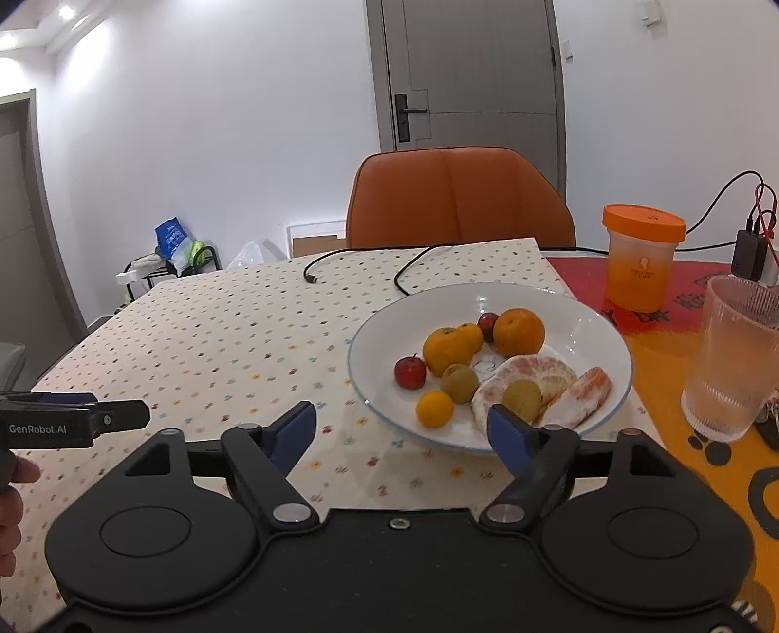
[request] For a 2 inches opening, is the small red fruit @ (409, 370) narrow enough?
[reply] Yes.
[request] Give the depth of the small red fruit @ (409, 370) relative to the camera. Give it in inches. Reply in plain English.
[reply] Depth: 10.3 inches.
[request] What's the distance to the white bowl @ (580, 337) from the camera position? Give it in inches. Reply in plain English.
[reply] 10.8 inches, roughly.
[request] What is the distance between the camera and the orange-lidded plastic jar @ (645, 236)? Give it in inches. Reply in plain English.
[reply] 11.9 inches, roughly.
